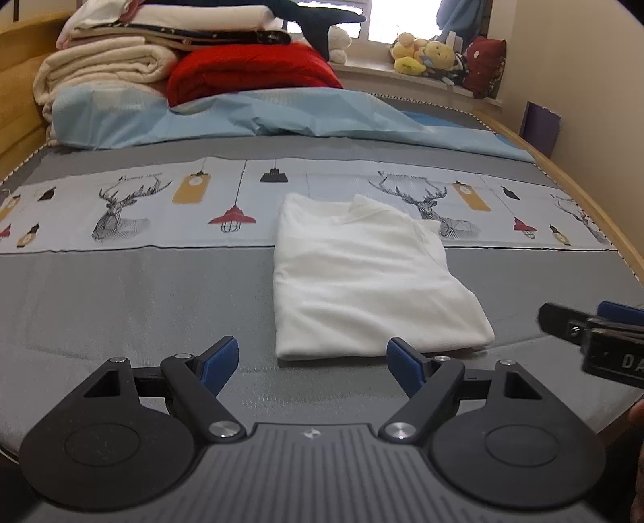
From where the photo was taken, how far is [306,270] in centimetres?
35.9

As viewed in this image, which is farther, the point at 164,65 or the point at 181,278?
the point at 164,65

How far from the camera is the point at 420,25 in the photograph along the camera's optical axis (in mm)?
1567

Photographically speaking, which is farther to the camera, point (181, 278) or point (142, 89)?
point (142, 89)

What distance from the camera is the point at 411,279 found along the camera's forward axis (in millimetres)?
351

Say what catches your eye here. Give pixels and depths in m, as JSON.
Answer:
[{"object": "light blue sheet", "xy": [281, 112], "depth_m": 0.768}, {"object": "folded white garment", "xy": [362, 277], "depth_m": 0.354}, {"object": "red blanket", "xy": [250, 70], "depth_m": 0.719}]

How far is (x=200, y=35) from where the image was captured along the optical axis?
695 millimetres

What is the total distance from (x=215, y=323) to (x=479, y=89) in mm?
1661

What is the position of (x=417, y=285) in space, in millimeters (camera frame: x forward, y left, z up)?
(340, -121, -18)

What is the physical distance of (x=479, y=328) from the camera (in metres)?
0.312

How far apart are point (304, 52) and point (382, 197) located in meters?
0.624

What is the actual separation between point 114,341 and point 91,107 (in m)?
0.812

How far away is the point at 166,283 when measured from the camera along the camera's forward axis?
0.374m

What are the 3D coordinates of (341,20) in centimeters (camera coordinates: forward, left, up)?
(76.4, -9.2, 86.4)

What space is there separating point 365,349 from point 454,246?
0.953 ft

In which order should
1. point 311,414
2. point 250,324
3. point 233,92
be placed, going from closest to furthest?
1. point 311,414
2. point 250,324
3. point 233,92

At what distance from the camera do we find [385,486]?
0.044 meters

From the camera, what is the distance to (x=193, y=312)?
345 mm
